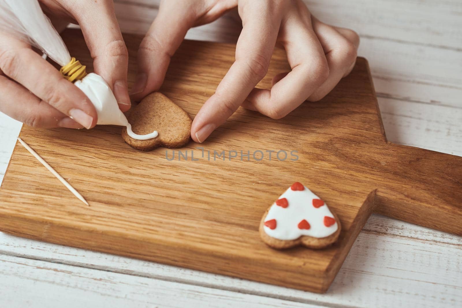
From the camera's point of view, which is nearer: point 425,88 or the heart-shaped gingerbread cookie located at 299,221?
heart-shaped gingerbread cookie located at 299,221

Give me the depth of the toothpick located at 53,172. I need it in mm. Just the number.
336

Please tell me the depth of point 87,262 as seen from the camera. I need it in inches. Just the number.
12.9

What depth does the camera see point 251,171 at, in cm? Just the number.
34.4

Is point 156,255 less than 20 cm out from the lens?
no

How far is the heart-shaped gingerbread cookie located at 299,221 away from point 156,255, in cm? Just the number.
7.5

